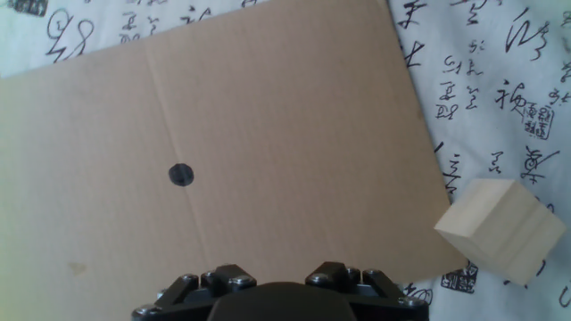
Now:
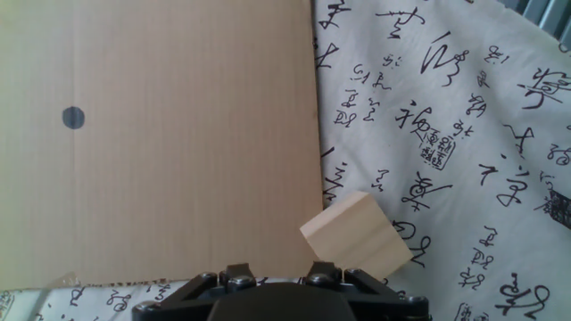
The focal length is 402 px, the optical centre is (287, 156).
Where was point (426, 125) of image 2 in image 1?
[523, 100]
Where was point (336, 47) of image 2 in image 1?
[421, 44]
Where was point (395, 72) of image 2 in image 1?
[482, 56]
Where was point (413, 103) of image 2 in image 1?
[506, 82]
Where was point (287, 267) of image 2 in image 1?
[430, 267]
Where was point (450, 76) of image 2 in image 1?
[538, 49]
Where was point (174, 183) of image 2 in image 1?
[300, 214]
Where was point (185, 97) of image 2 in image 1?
[288, 127]
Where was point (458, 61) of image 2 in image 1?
[543, 34]
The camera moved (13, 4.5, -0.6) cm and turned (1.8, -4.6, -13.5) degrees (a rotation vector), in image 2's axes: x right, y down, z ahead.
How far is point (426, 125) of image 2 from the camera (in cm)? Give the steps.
In image 1: (523, 100)
Lens distortion: small
With the camera's turn undone = (523, 100) rotated by (-1.8, 4.6, 13.5) degrees = (573, 173)
Parallax in x = 573 - 426 = 147 px
Pixels from centre = 573 - 287 = 286 px
Depth = (focal length * move right - pixels from centre * move ahead) / parallax = (402 * 13 - 286 * (-0.6)) / 147 = (5226 - (-171.6)) / 147 = 5397.6 / 147 = 36.7 cm
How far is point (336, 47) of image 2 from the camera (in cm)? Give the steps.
In image 1: (421, 44)
Lens distortion: small
With the camera's turn undone = (421, 44) rotated by (-1.8, 4.6, 13.5) degrees = (478, 93)
Parallax in x = 478 - 336 = 142 px
Pixels from centre = 478 - 287 = 191 px
Depth = (focal length * move right - pixels from centre * move ahead) / parallax = (402 * 13 - 191 * (-0.6)) / 142 = (5226 - (-114.6)) / 142 = 5340.6 / 142 = 37.6 cm
